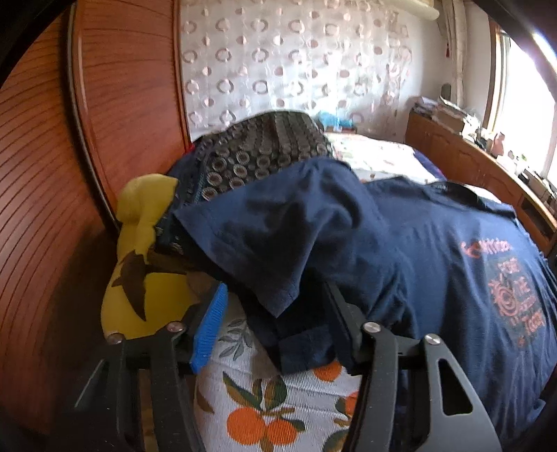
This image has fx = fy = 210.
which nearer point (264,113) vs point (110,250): Point (264,113)
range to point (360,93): 1.428 m
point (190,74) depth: 1.256 m
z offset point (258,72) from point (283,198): 1.193 m
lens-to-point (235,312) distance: 0.136 m
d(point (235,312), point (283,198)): 0.081 m
